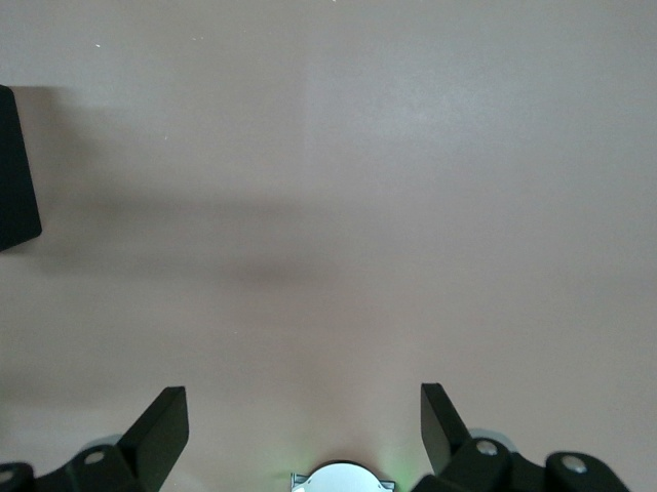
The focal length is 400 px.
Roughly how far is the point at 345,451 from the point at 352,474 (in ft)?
0.124

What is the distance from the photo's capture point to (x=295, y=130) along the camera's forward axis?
57.7 centimetres

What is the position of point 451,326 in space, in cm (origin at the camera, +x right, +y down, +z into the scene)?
(19.4, 12.8, 64.2)

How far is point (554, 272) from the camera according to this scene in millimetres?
612

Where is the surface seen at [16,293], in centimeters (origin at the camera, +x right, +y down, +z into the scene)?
(-52.8, 7.8, 66.1)

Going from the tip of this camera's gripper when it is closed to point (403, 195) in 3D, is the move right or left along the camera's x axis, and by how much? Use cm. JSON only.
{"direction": "right", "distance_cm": 11.9}

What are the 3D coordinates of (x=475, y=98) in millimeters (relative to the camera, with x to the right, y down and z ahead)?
(203, -209, 555)

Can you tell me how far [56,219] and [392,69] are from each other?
1.855 feet

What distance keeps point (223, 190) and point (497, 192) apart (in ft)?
1.346

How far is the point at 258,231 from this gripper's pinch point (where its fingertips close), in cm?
47.2

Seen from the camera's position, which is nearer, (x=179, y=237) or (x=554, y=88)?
(x=554, y=88)

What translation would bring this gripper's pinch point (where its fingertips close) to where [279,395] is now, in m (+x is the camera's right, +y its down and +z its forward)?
(-0.078, 0.197, 0.524)

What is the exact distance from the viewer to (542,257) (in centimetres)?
60.7

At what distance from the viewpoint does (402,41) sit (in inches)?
21.30

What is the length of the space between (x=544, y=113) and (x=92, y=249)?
71.7cm

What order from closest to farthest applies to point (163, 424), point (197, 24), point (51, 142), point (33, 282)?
point (163, 424)
point (197, 24)
point (51, 142)
point (33, 282)

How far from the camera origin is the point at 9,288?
2.162 ft

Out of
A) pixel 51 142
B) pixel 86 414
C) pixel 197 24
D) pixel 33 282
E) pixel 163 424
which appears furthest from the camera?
pixel 86 414

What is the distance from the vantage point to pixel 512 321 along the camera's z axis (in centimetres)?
63.5

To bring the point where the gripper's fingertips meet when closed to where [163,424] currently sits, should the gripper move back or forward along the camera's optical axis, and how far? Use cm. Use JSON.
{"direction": "back", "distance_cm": 3.6}

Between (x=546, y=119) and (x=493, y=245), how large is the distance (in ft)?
0.636

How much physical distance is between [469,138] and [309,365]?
0.439 metres

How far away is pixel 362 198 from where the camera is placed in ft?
1.959

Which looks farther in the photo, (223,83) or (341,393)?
(341,393)

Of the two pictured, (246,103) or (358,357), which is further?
(358,357)

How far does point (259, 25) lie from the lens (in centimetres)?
54.3

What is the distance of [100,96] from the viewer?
57.6 centimetres
